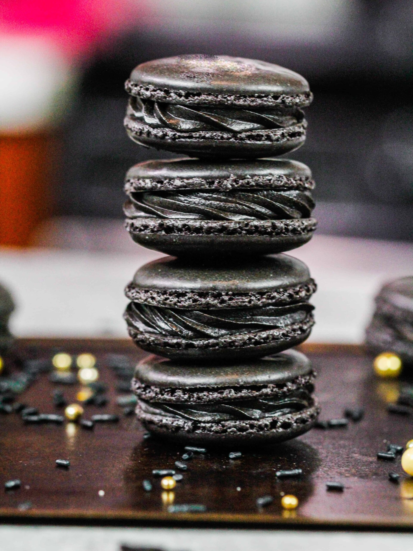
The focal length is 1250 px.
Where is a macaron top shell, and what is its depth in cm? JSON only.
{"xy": [217, 82], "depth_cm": 28.6}
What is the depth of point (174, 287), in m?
0.29
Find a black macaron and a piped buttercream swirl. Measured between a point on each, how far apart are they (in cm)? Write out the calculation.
Black macaron: pixel (220, 206), depth ≈ 28.9 cm
Piped buttercream swirl: pixel (222, 204), depth ≈ 28.9 cm
Gap across the image ≈ 0.1 cm
Depth gap = 28.9 − 28.9 = 0.0 cm
Total distance = √(gap across the image² + depth gap²) = √(0.1² + 0.0²) = 0.1 cm
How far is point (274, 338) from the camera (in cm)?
29.5
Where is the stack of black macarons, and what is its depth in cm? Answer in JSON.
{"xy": [221, 251], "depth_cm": 29.3}
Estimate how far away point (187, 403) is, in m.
0.30
